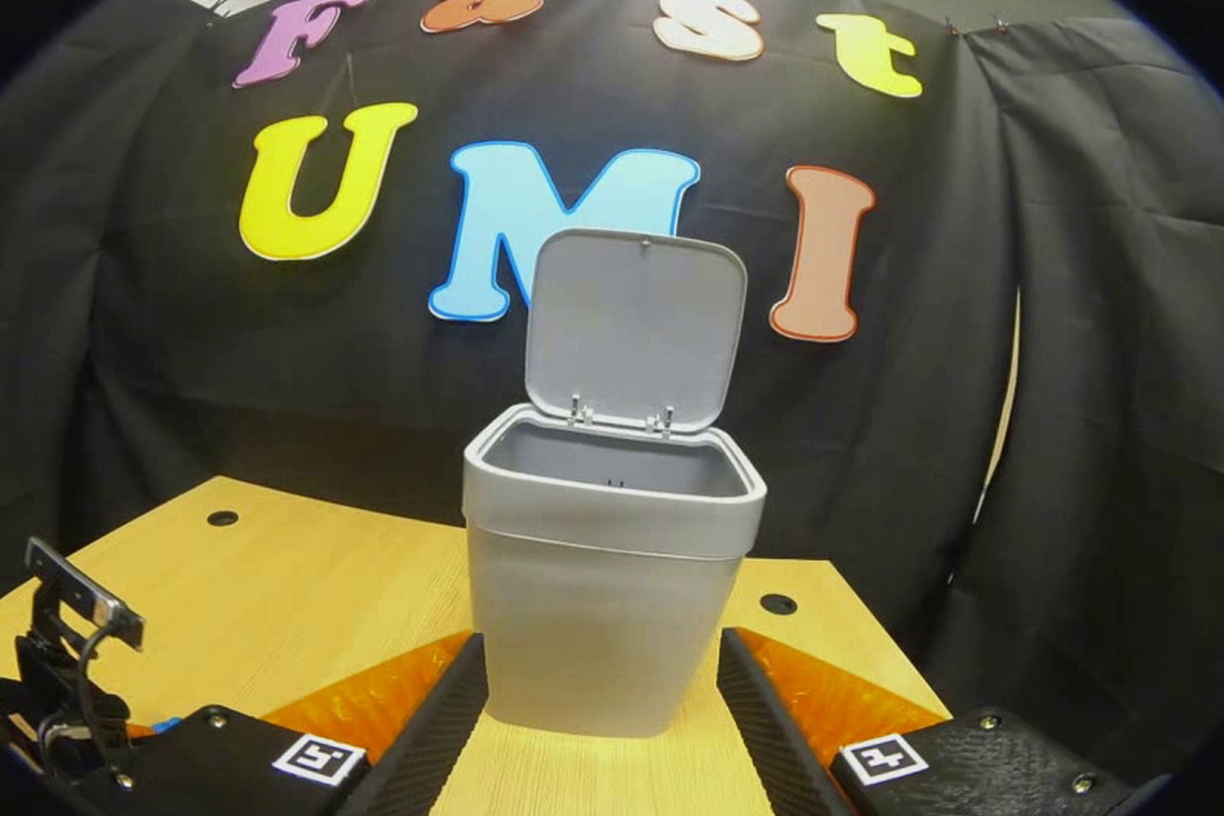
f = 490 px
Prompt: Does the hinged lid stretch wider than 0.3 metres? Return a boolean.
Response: False

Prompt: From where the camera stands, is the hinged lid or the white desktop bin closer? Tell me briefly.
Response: Looks like the white desktop bin.

